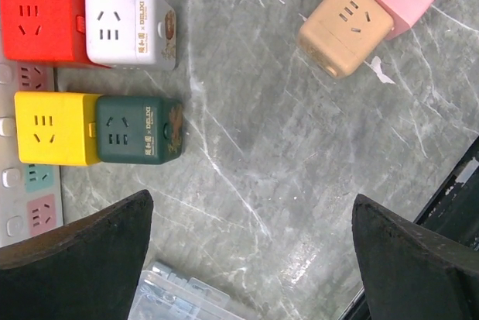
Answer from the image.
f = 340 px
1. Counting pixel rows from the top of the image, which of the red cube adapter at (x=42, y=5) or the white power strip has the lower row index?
The red cube adapter
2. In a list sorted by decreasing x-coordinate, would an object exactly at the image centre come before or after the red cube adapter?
Before
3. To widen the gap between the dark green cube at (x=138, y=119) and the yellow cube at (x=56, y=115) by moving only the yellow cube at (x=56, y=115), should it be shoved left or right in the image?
Left
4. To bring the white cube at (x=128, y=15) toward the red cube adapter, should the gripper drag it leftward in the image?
Yes
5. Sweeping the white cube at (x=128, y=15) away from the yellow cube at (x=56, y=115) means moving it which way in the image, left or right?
Right
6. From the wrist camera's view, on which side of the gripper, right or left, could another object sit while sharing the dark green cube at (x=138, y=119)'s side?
Left
